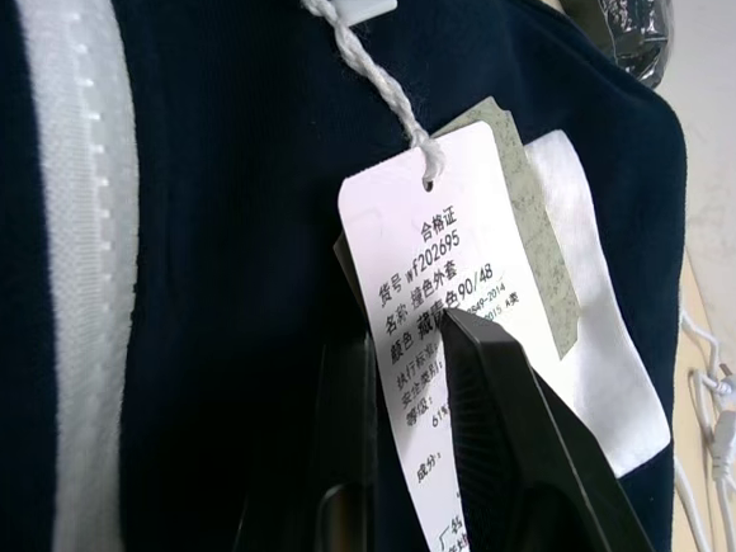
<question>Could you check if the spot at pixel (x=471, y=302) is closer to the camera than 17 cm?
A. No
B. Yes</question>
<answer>B. Yes</answer>
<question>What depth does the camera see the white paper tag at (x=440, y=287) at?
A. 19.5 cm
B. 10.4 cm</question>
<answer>B. 10.4 cm</answer>
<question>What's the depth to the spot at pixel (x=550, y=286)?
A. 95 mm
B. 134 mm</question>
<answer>B. 134 mm</answer>
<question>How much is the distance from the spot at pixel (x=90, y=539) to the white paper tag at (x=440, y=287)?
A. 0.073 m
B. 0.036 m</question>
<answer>A. 0.073 m</answer>
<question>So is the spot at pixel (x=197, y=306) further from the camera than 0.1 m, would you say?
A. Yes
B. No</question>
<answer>B. No</answer>
